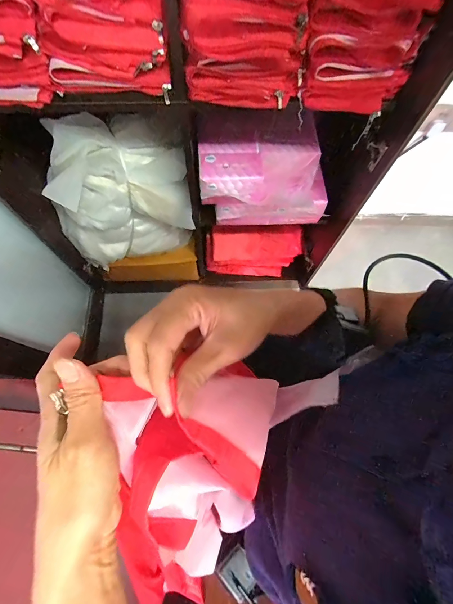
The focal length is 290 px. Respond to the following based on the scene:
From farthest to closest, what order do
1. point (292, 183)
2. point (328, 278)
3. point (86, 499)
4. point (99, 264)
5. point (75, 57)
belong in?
1. point (328, 278)
2. point (99, 264)
3. point (292, 183)
4. point (75, 57)
5. point (86, 499)

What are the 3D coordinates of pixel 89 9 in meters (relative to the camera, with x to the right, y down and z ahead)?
(-0.192, -0.410, 0.403)

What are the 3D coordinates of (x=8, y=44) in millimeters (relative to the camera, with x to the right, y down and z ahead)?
(-308, -363, 406)

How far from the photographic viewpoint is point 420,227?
57.58 inches

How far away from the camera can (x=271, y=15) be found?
15.84 inches

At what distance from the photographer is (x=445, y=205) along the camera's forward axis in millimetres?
1327

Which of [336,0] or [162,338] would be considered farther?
[336,0]

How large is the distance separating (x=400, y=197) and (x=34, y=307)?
1.52 meters

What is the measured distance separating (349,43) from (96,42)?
376mm

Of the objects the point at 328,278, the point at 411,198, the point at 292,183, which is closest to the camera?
the point at 292,183

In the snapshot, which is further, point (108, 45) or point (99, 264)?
point (99, 264)

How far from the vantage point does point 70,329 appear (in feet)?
3.30

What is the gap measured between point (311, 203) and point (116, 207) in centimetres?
49.3

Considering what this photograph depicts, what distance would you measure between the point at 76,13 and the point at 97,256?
61.5cm

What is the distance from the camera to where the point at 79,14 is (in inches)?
16.07

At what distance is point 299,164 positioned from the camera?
0.69 metres

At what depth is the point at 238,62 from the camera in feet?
1.47

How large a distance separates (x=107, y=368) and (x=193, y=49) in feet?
1.56

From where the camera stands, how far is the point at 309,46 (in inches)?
17.31

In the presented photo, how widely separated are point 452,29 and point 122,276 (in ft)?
3.40

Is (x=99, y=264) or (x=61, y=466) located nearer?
(x=61, y=466)

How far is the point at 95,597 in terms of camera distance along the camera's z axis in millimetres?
156

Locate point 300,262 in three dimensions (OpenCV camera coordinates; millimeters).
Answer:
(294, -154, 1137)
